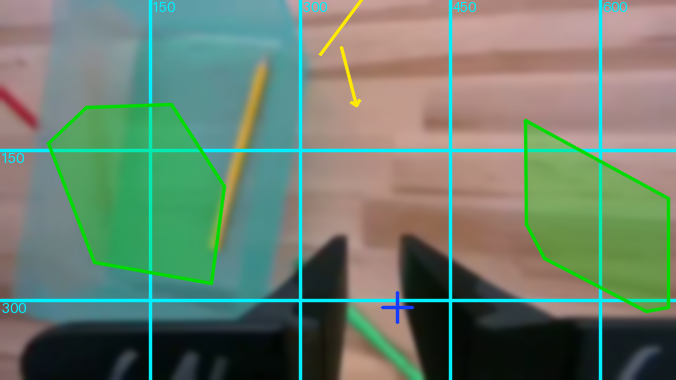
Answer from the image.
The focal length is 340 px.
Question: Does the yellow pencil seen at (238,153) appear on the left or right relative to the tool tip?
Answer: left

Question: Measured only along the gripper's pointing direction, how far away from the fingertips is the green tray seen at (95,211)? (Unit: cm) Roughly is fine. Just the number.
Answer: 20

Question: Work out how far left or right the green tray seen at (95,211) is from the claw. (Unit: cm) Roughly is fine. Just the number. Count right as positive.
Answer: -25

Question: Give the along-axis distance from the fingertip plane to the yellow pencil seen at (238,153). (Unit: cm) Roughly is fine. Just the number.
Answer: 19

